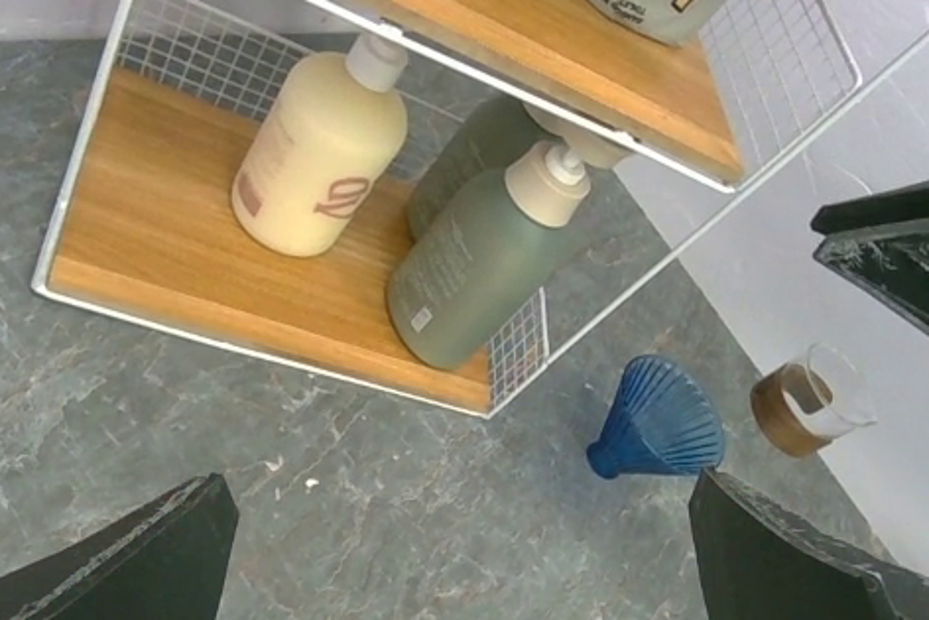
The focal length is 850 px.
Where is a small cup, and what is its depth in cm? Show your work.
Pixel: (813, 404)
Opposite edges: (790, 360), (830, 441)
Size in pixels = sqrt((830 - 790)^2 + (441 - 360)^2) = 90 px
True size ≈ 7.0 cm
Distance = focal length * true size / size in pixels = 850 * 7.0 / 90 = 66.1 cm
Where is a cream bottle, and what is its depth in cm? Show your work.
Pixel: (337, 124)
Opposite edges: (270, 112), (383, 172)
Size in pixels = sqrt((383 - 270)^2 + (172 - 112)^2) = 128 px
True size ≈ 7.4 cm
Distance = focal length * true size / size in pixels = 850 * 7.4 / 128 = 49.1 cm
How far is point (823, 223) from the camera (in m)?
0.443
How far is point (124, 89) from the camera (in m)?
0.564
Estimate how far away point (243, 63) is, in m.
0.656
